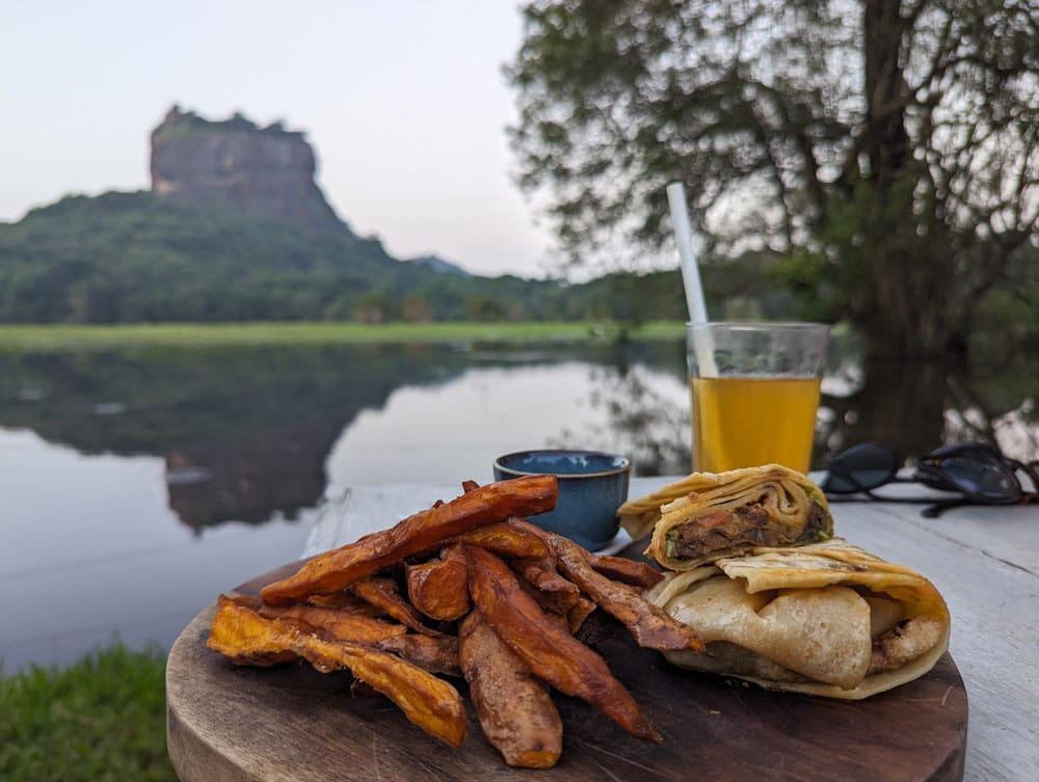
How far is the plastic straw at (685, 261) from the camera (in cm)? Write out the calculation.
Edges: (674, 181), (700, 323)
Physical span ≈ 11.1 cm
Span in the image = sqrt((700 - 674)^2 + (323 - 181)^2) = 144 px
Focal length ≈ 750 px
Depth = focal length * physical span / span in the image = 750 * 11.1 / 144 = 57.8 cm
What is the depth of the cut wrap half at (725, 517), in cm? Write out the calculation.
Edges: (627, 533), (823, 492)
Physical span ≈ 8.1 cm
Span in the image = sqrt((823 - 627)^2 + (533 - 492)^2) = 200 px
Depth = focal length * physical span / span in the image = 750 * 8.1 / 200 = 30.4 cm
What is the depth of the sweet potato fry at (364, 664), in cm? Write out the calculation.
Edges: (212, 620), (466, 718)
Physical span ≈ 8.7 cm
Span in the image = sqrt((466 - 212)^2 + (718 - 620)^2) = 272 px
Depth = focal length * physical span / span in the image = 750 * 8.7 / 272 = 24.0 cm
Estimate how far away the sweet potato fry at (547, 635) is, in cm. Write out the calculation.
Edges: (466, 552), (657, 741)
Physical span ≈ 8.5 cm
Span in the image = sqrt((657 - 466)^2 + (741 - 552)^2) = 269 px
Depth = focal length * physical span / span in the image = 750 * 8.5 / 269 = 23.7 cm
